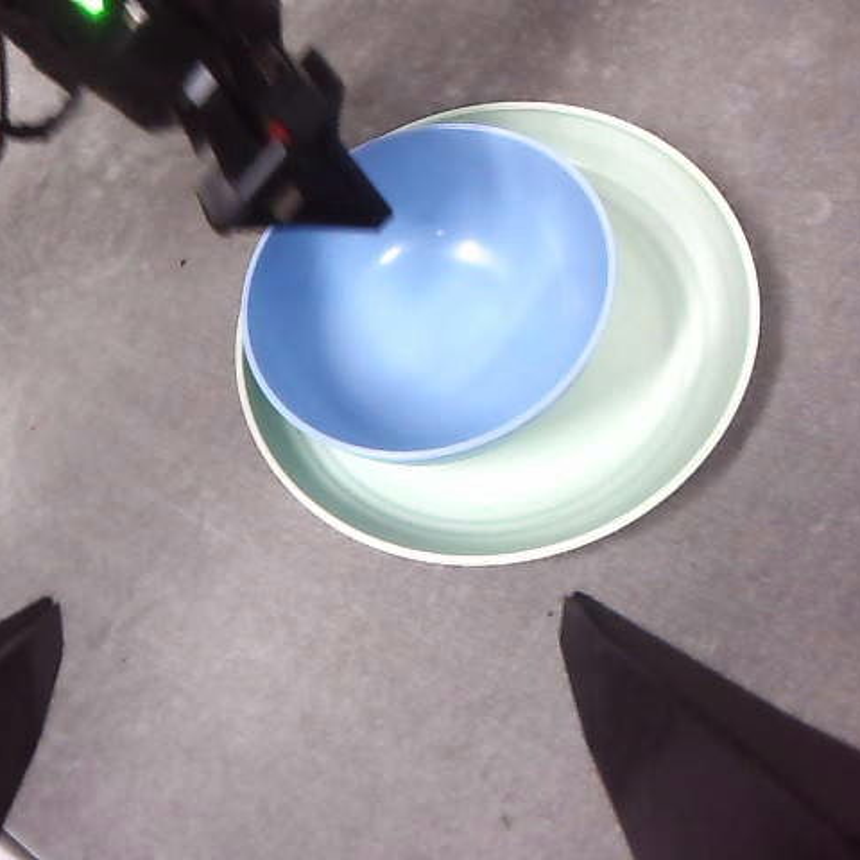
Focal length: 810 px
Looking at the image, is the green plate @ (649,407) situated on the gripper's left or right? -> right
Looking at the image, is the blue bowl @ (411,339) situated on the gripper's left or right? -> right
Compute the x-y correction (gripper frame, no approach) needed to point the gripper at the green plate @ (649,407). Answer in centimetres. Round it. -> right: 13 centimetres, down: 3 centimetres
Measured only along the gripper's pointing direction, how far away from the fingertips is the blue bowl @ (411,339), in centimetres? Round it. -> 24 centimetres
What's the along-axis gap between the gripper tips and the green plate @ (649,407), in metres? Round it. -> 0.18 metres
